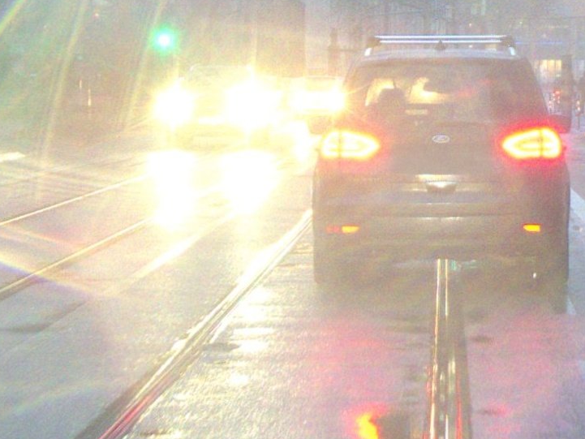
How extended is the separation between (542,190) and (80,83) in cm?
4348

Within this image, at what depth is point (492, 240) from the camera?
18904mm

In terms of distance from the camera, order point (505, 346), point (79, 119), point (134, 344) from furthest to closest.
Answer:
point (79, 119)
point (505, 346)
point (134, 344)

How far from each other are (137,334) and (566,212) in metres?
3.83

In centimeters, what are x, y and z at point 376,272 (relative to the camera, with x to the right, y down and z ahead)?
(57, 36, 1890)

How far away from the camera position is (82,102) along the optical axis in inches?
2428

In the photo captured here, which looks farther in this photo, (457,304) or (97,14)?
(97,14)

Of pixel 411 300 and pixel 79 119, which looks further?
pixel 79 119

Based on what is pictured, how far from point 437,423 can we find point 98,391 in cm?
559

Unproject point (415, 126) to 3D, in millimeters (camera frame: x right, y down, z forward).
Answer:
(832, -632, 18928)

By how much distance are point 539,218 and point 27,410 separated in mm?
6909

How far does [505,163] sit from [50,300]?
3195 mm

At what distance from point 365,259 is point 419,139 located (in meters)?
0.89

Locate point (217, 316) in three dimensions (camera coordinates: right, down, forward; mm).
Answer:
(-472, 602, 17610)

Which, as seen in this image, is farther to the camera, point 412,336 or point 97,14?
point 97,14

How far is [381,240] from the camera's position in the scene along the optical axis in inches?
747

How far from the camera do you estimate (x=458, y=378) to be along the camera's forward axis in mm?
18787

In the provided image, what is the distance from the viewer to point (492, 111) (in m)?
18.8

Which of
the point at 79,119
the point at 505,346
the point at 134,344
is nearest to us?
the point at 134,344

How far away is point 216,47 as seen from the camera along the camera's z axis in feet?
61.8

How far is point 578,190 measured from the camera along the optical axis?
1879 centimetres

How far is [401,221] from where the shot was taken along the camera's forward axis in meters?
18.9

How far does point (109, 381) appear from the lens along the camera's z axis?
13894 mm
